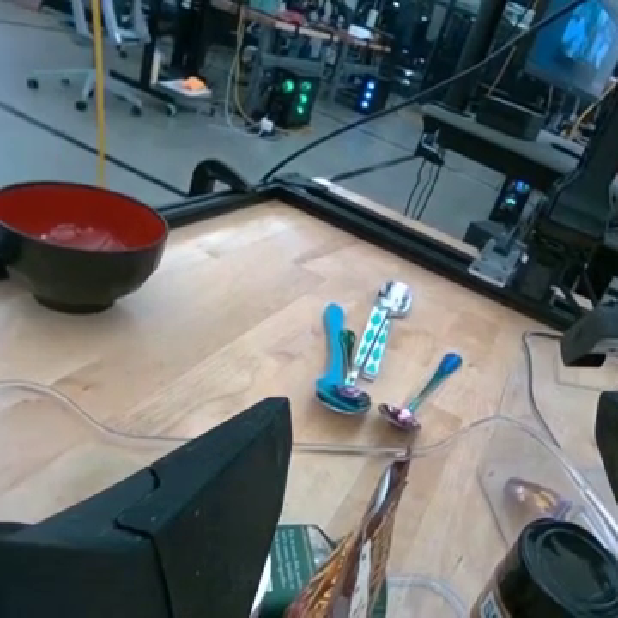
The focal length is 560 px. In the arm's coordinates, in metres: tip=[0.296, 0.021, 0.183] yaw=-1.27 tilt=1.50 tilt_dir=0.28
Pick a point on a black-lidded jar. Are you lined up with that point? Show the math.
Black-lidded jar: pixel (558, 581)
Spot straight below the gripper: below the image
Gap right in the image ≈ 0.081 m
Gap up in the image ≈ 0.046 m
Image right, in the arm's axes = (cos(yaw), sin(yaw)) = (cos(-1.27), sin(-1.27)) = (0.296, -0.955)
Image up, in the arm's axes = (-sin(yaw), cos(yaw)) = (0.955, 0.296)
Move = gap right × image right + gap up × image up = 0.081 × (0.296, -0.955) + 0.046 × (0.955, 0.296) = (0.068, -0.064) m
New position = tip + move = (0.296, 0.021) + (0.068, -0.064) = (0.364, -0.043) m
Distance to move = √(0.068² + (-0.064)²) = 0.093 m
Lined up (within 0.02 m)? 0.093 ≥ 0.02, so no
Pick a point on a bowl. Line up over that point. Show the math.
Bowl: pixel (84, 268)
Spot straight below the gripper: below the image
Gap right in the image ≈ -0.176 m
Gap up in the image ≈ 0.246 m
Image right, in the arm's axes = (cos(yaw), sin(yaw)) = (cos(-1.27), sin(-1.27)) = (0.296, -0.955)
Image up, in the arm's axes = (-sin(yaw), cos(yaw)) = (0.955, 0.296)
Move = gap right × image right + gap up × image up = -0.176 × (0.296, -0.955) + 0.246 × (0.955, 0.296) = (0.183, 0.241) m
New position = tip + move = (0.296, 0.021) + (0.183, 0.241) = (0.479, 0.262) m
Distance to move = √(0.183² + 0.241²) = 0.303 m
Already lined up (within 0.02 m)? 0.303 ≥ 0.02, so no
